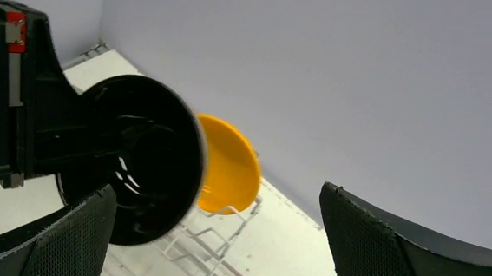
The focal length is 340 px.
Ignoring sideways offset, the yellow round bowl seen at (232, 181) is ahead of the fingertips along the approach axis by 14 cm.
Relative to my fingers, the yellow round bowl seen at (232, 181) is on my right.
